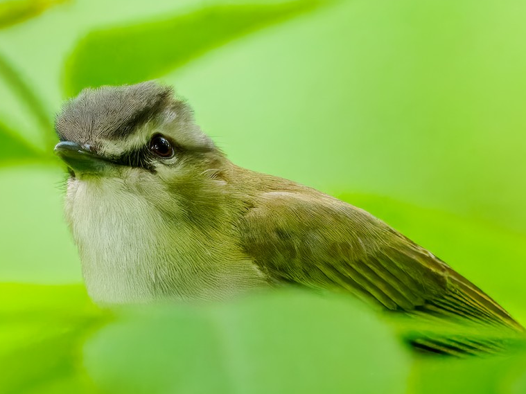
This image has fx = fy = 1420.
Q1. Depth order question: does the bird at 227,220 come after the green leaf at 223,21 going away from the camera? Write 1 for yes and 0 for no.
A1. 1

Q2. Is the surface at 102,251 at a shallower depth than the surface at 247,371? Write 1 for yes and 0 for no.
A2. 0

Q3. Between the bird at 227,220 and the green leaf at 223,21, how far is it?
A3. 5.2 cm

Q4. Range to the surface at 288,217?
A4. 27.3 cm

Q5. How far off is the surface at 377,248 from whoever took this picture?
A5. 27.4 cm

